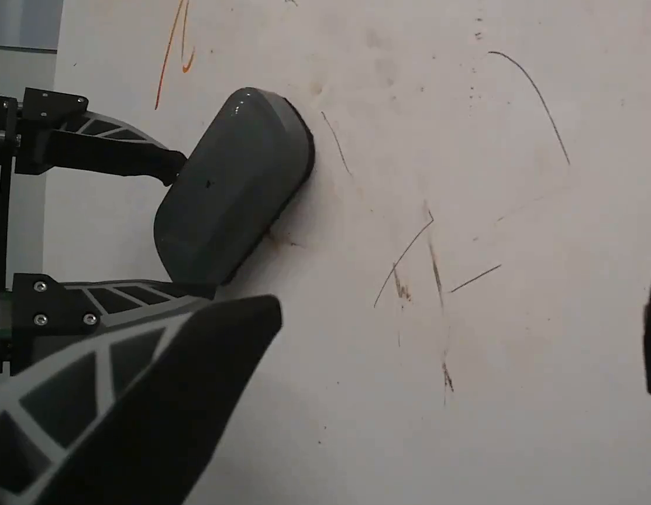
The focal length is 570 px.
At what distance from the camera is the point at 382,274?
275mm

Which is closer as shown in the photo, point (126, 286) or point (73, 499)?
point (73, 499)

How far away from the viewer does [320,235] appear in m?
0.299

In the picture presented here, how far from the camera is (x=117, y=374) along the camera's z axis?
3.46 inches

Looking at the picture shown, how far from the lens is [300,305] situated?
12.37 inches

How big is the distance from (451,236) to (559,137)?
6.5cm

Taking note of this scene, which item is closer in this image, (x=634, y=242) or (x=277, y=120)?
(x=634, y=242)

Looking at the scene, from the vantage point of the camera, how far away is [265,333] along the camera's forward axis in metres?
0.117

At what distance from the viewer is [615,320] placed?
20.2cm

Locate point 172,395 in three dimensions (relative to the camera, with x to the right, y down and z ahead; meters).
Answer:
(-0.023, 0.022, 0.093)

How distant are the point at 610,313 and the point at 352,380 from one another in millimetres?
137

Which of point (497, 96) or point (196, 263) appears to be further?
point (196, 263)

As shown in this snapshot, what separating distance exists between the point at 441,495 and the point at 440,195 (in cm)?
13.9

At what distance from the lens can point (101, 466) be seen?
0.077 metres

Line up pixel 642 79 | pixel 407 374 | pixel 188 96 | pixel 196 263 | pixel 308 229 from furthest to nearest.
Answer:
1. pixel 188 96
2. pixel 196 263
3. pixel 308 229
4. pixel 407 374
5. pixel 642 79

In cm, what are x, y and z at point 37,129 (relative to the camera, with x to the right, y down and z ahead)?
(-14.4, -5.8, 29.2)

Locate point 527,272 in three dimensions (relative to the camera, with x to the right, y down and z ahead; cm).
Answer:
(8.0, 1.0, 22.4)

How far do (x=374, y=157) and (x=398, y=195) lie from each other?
23 mm

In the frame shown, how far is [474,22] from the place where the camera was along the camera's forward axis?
225 mm

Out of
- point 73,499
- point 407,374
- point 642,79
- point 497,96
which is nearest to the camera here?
point 73,499

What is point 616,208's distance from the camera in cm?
19.5

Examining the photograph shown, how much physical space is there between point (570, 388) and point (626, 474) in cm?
3.9

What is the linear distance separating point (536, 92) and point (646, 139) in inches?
1.90
